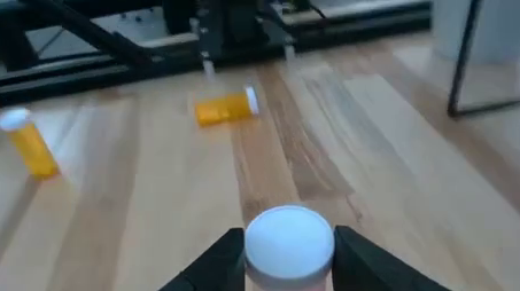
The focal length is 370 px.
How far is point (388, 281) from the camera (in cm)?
7.2
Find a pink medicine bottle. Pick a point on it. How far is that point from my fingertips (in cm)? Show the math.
Where the fingertips would meet: at (286, 243), depth ~ 10.9 cm
Pink medicine bottle: at (289, 240), depth ~ 11.1 cm
Forward = object depth - fingertip depth = 11.1 - 10.9 = 0.2 cm
Right of the fingertips ~ 0.1 cm
Down from the fingertips ~ -0.1 cm
Distance = sqrt(forward**2 + right**2 + down**2) = sqrt(0.2**2 + 0.1**2 + (-0.1)**2) = 0.2 cm
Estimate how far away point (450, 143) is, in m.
0.303
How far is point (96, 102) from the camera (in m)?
0.462
